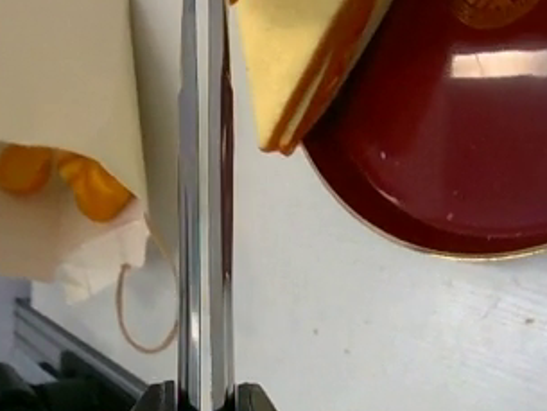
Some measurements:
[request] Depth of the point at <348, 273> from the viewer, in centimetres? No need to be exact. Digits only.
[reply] 46
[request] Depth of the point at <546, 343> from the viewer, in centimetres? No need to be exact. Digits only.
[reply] 35
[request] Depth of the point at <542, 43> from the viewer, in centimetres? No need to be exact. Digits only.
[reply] 35
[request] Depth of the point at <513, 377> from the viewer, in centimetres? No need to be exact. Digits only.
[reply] 36
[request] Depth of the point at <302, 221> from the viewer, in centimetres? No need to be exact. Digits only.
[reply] 50
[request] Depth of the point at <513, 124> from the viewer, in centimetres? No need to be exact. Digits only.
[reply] 36
